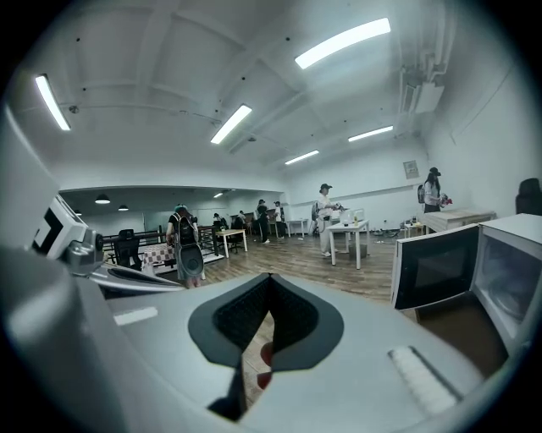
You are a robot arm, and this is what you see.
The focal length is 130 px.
distance from the spot at pixel x=344, y=126 to the spot at pixel x=384, y=207 (m): 2.91
which farther the spot at pixel x=168, y=178 vs the spot at pixel x=361, y=238: spot at pixel x=361, y=238
the spot at pixel x=275, y=193 behind the spot at pixel x=324, y=133 (depth) (m): 2.82
